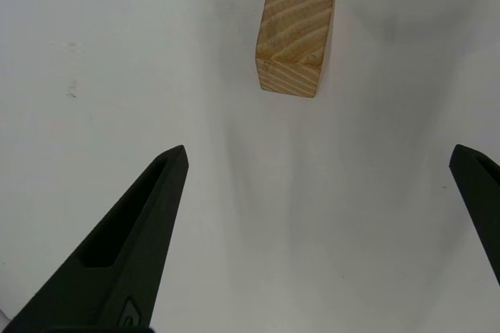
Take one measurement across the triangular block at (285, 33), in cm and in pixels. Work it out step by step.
Physical span ≈ 2.5 cm
Edges: (259, 28), (327, 41)
Span in the image = sqrt((327 - 259)^2 + (41 - 28)^2) = 69 px
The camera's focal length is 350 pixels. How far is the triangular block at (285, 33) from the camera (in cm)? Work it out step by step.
Distance from the camera = focal length * physical span / span in the image = 350 * 2.5 / 69 = 12.7 cm
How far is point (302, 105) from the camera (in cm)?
16.4
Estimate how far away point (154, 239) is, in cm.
9.2
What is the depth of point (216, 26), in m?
0.15
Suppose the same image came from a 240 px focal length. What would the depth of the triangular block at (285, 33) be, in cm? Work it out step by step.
Distance from the camera = focal length * physical span / span in the image = 240 * 2.5 / 69 = 8.7 cm
